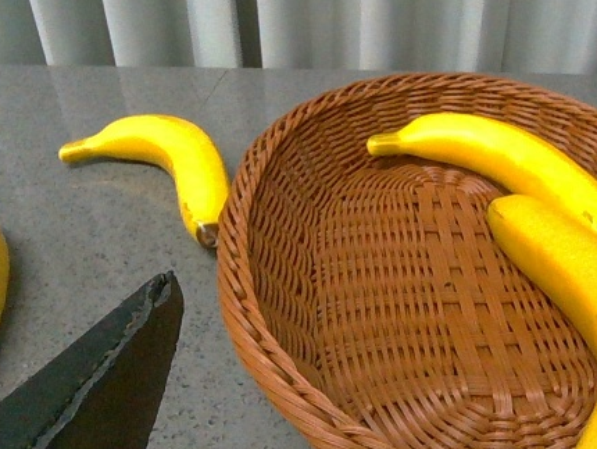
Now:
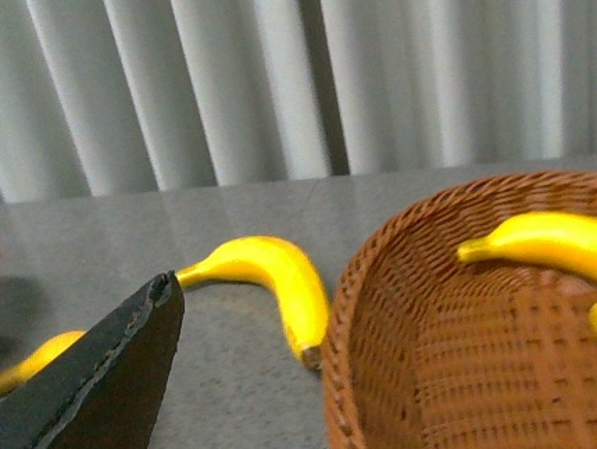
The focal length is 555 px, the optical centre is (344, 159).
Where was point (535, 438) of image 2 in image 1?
[425, 316]
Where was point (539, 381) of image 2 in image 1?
[433, 267]
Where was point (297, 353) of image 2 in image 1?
[192, 231]
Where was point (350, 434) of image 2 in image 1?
[244, 298]
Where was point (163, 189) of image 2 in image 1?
[51, 64]
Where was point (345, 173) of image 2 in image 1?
[256, 65]
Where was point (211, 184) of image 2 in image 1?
[108, 63]
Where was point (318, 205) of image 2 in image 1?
[225, 94]
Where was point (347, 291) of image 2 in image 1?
[250, 168]
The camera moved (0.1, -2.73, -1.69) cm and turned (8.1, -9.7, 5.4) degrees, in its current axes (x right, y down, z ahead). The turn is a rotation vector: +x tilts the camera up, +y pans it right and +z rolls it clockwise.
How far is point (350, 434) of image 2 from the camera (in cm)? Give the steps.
Match in image 1: (244, 298)
Lens distortion: small
Corrected for the turn = (244, 298) rotated by (-8.1, 9.7, -5.4) degrees = (354, 387)
Parallax in y = 387 - 434 = -47 px
Pixels from centre = 387 - 159 = 228 px
Depth = (focal length * move down - pixels from centre * move ahead) / parallax = (555 * (-2.73) - 228 * (-1.69)) / (-47) = (-1515.15 - (-385.32)) / (-47) = -1129.83 / (-47) = 24.0 cm
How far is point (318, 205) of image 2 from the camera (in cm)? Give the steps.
Match in image 1: (225, 94)
Lens distortion: small
Corrected for the turn = (225, 94) rotated by (-8.1, 9.7, -5.4) degrees = (319, 180)
Parallax in y = 180 - 205 = -25 px
Pixels from centre = 180 - 159 = 21 px
Depth = (focal length * move down - pixels from centre * move ahead) / parallax = (555 * (-2.73) - 21 * (-1.69)) / (-25) = (-1515.15 - (-35.49)) / (-25) = -1479.66 / (-25) = 59.2 cm
